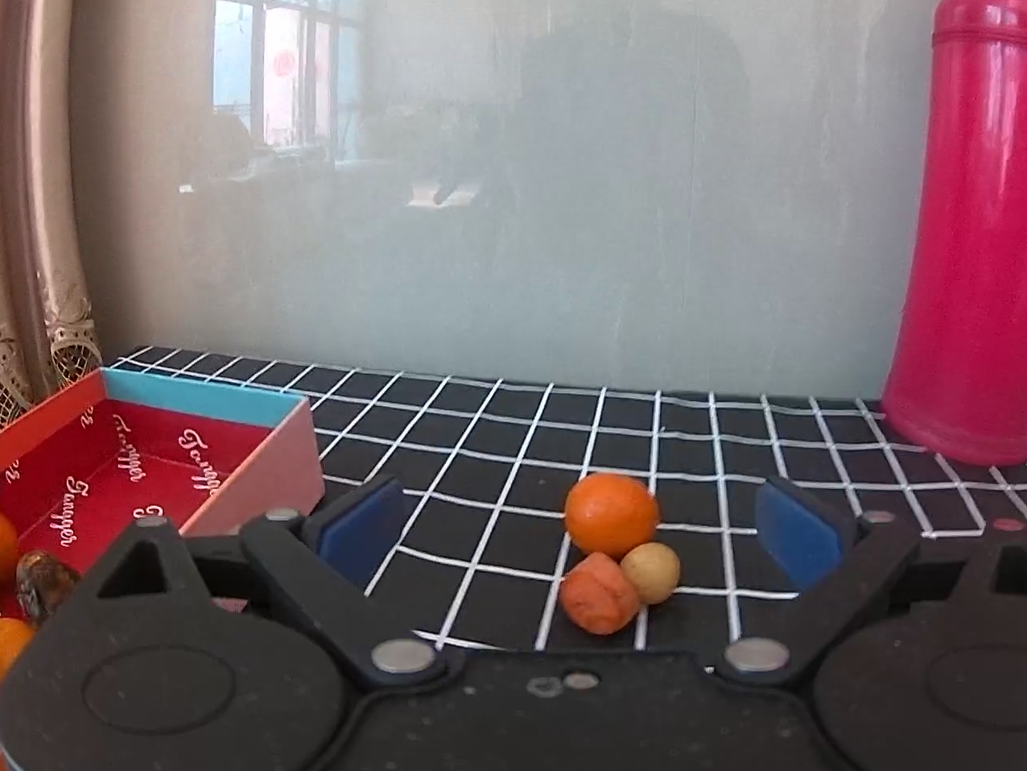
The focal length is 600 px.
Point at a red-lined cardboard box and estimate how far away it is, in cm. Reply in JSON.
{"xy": [115, 449], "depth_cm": 29.7}
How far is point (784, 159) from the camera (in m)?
0.412
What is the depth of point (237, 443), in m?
0.292
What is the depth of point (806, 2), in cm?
37.0
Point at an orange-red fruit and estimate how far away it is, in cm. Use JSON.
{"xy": [612, 516], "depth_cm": 25.2}
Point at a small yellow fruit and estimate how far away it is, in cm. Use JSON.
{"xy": [652, 566], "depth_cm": 23.5}
